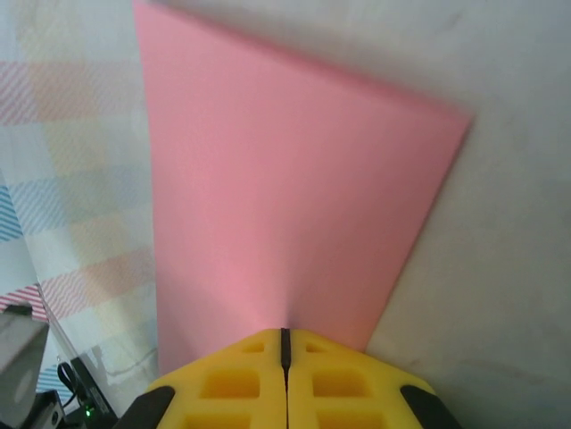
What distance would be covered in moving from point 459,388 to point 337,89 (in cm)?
5.8

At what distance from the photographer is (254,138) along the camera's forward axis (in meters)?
0.083

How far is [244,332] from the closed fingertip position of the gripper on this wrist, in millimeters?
25

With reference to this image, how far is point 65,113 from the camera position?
18.6 centimetres

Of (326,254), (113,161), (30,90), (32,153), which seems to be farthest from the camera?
(32,153)

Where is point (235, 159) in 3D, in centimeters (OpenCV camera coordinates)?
(-1.2, -1.4, 9.0)

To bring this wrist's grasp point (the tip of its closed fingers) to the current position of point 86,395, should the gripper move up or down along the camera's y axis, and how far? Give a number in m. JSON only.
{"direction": "down", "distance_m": 0.181}

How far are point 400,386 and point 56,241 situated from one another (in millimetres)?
354

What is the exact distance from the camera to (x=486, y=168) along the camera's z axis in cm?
4.9

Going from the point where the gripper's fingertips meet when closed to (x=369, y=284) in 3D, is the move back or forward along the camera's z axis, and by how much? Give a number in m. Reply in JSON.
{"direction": "back", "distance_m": 0.023}

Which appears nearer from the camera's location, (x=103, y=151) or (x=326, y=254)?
(x=326, y=254)

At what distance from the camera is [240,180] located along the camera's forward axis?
0.299 feet

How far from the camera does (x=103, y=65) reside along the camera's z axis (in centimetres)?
13.4

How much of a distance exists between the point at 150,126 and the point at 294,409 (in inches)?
3.95

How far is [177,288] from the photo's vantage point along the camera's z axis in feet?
0.470

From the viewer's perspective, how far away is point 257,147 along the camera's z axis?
83 millimetres

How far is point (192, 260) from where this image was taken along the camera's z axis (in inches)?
4.95

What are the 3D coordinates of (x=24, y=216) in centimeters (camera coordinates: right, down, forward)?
(-33.4, 0.1, 45.2)

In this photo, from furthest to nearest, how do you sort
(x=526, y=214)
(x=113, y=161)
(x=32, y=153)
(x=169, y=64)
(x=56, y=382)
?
1. (x=56, y=382)
2. (x=32, y=153)
3. (x=113, y=161)
4. (x=169, y=64)
5. (x=526, y=214)

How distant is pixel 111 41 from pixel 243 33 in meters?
0.073

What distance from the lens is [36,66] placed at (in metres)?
0.202

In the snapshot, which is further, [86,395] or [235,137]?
[86,395]

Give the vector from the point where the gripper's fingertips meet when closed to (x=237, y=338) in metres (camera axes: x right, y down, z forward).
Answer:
(-0.016, 0.006, 0.025)

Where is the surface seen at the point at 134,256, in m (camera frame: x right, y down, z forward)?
(-0.072, 0.020, 0.171)

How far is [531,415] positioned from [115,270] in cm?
20.2

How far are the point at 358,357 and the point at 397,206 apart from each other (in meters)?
0.033

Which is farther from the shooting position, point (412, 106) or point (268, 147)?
point (268, 147)
